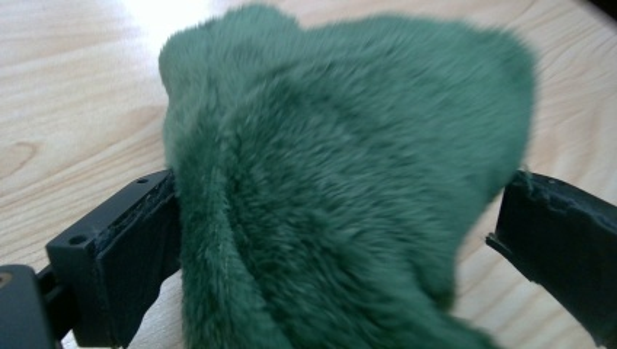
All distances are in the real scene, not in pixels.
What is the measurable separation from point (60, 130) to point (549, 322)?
0.712 ft

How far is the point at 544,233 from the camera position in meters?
0.075

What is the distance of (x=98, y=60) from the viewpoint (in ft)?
0.504

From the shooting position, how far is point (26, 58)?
147 millimetres

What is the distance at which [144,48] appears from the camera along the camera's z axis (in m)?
0.162

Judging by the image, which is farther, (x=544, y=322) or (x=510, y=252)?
(x=544, y=322)

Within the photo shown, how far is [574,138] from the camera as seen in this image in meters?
0.185

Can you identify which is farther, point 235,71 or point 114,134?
point 114,134

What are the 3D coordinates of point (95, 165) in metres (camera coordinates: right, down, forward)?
(-0.086, -0.004, 0.127)

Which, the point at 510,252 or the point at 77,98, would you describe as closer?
the point at 510,252

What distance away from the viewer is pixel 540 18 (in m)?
0.249

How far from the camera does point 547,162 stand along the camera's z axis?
0.172 meters

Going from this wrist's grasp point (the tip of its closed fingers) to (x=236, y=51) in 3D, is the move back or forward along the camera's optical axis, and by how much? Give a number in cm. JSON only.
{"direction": "back", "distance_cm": 3.6}

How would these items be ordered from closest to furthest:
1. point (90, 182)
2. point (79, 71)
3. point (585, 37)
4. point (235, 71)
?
point (235, 71), point (90, 182), point (79, 71), point (585, 37)

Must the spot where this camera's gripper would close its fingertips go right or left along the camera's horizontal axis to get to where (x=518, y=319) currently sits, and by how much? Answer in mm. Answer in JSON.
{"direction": "right", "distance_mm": 75}

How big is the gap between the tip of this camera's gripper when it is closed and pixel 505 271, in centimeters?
8.5

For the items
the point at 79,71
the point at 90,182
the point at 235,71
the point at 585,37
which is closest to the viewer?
the point at 235,71

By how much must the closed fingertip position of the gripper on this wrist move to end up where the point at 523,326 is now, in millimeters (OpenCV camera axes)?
(76, 53, 11)

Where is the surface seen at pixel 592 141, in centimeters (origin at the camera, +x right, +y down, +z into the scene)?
(16.9, -2.0, 18.7)

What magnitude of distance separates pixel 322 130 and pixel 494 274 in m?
0.120

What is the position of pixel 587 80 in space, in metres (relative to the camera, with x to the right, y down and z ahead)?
(0.193, -0.065, 0.217)

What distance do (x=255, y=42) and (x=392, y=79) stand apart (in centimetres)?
3.7

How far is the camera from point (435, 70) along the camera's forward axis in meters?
0.063

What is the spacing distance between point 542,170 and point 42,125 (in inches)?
9.44

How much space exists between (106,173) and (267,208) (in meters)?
0.105

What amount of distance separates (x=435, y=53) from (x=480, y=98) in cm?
1.3

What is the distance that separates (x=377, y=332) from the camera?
0.143ft
